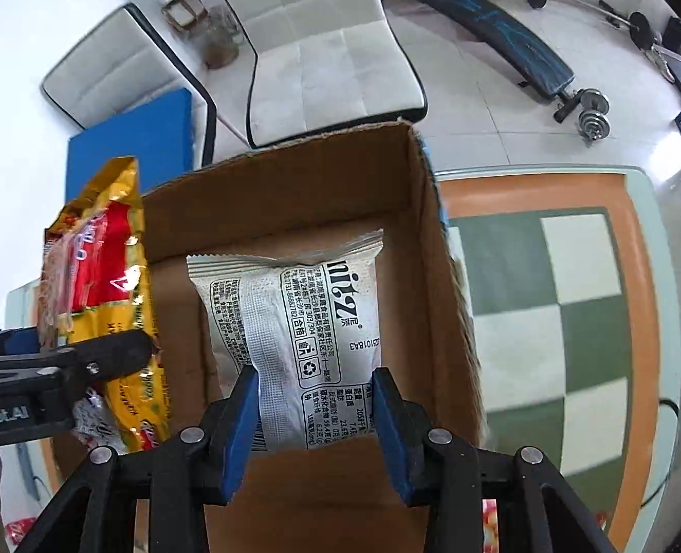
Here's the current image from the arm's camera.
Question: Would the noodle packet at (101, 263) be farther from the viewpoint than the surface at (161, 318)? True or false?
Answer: False

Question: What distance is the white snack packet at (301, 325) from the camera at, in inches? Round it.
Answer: 5 inches

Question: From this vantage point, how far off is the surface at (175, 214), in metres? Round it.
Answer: 0.20 metres

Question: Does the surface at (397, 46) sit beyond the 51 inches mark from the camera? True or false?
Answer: False

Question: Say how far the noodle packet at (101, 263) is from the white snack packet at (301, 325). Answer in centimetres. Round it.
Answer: 10 centimetres

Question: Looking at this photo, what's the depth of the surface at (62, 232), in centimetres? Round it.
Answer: 13 centimetres

